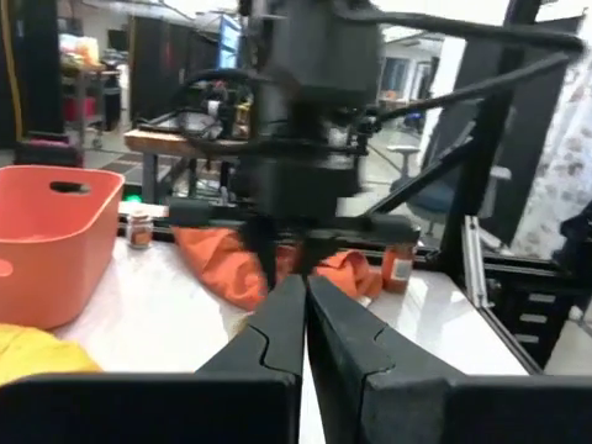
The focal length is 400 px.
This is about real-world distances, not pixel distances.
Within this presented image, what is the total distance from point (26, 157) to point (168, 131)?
2052 mm

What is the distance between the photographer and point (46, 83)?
336.9cm

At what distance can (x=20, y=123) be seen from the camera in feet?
11.42

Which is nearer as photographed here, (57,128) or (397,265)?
(397,265)

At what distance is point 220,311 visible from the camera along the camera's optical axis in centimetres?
52.0

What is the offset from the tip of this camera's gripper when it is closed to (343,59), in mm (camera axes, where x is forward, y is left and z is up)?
(115, -23, 110)

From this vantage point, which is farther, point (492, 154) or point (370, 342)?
point (492, 154)

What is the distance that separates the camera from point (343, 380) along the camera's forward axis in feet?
0.23

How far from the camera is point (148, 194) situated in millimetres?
1889

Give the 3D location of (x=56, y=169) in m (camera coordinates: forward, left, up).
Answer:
(0.592, 0.371, 0.081)

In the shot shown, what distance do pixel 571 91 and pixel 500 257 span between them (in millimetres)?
2104

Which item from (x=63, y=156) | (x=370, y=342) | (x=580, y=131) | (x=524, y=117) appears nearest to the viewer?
(x=370, y=342)

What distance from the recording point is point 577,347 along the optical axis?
2400mm

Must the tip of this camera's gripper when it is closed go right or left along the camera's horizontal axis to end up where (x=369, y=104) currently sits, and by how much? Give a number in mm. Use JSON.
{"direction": "right", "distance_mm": 39}

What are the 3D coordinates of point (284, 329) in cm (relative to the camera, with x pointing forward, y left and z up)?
(7.2, 0.2, -1.9)

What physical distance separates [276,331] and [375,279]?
557 millimetres

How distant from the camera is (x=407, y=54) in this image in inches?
157.81

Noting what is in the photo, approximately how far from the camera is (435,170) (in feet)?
2.22

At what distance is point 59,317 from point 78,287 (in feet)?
0.12

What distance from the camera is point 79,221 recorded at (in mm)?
611

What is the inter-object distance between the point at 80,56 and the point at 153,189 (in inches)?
124.73

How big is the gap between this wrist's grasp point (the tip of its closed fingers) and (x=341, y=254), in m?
0.47

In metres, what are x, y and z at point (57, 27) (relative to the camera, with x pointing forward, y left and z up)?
(3.243, 2.022, 1.648)

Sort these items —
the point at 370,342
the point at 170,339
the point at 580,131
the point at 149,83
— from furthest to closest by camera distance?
the point at 149,83
the point at 580,131
the point at 170,339
the point at 370,342

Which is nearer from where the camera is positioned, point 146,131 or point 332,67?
point 332,67

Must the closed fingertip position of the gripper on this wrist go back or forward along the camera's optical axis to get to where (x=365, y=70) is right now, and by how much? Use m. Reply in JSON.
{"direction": "forward", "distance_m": 0.118}

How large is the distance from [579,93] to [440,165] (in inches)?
87.10
